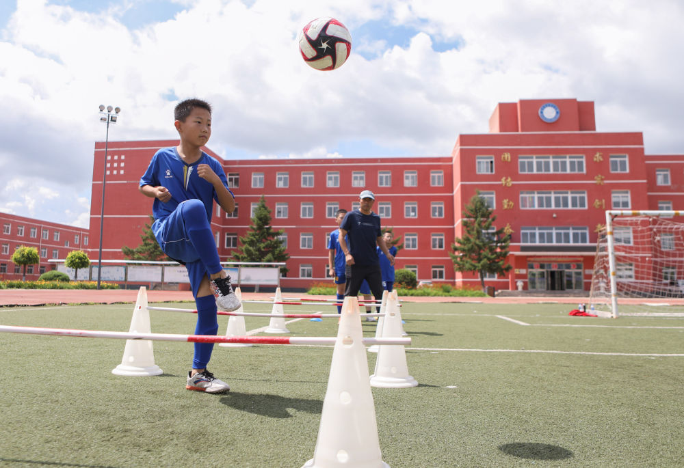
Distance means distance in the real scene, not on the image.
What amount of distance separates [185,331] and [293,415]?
4790mm

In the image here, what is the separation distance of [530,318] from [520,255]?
104ft

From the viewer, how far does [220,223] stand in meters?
48.9

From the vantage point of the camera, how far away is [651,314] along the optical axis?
12.6 metres

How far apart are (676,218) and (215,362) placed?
47875 mm

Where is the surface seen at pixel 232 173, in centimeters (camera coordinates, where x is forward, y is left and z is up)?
(4938, 1140, 625)

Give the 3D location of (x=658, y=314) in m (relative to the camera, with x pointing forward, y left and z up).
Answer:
(12.25, -8.15, -2.08)

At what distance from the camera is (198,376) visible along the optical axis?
3.25m

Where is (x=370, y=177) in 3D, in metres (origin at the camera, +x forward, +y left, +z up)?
(47.91, -2.86, 5.65)

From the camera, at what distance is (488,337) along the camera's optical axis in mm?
6910

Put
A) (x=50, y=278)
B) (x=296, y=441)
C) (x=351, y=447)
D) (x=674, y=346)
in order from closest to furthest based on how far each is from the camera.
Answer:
(x=351, y=447), (x=296, y=441), (x=674, y=346), (x=50, y=278)

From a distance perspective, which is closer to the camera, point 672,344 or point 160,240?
point 160,240

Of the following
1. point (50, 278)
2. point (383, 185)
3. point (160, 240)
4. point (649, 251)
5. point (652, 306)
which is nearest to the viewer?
point (160, 240)

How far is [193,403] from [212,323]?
62 centimetres

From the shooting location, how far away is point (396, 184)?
47312mm

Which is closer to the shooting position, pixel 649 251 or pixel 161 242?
pixel 161 242

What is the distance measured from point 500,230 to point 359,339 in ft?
131

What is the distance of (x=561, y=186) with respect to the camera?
42.3 metres

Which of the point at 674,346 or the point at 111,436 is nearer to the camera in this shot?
the point at 111,436

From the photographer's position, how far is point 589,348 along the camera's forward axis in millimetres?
5840

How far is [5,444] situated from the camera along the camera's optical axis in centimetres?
211

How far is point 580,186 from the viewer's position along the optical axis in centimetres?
4225

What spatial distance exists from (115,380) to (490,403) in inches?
105
